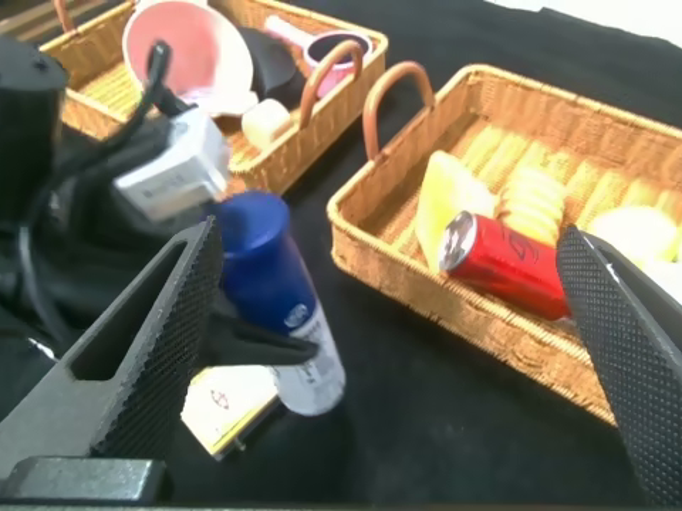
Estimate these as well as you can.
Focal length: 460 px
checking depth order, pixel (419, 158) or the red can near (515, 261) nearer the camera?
The red can near (515, 261), it seems.
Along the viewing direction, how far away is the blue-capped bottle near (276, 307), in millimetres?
Its depth is about 254 millimetres.
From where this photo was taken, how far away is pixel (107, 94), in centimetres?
Looks like 65.9 centimetres.
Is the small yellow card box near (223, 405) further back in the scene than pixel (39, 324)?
yes
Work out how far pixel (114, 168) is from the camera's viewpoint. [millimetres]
It's about 207 millimetres away.
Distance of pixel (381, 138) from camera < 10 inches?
no
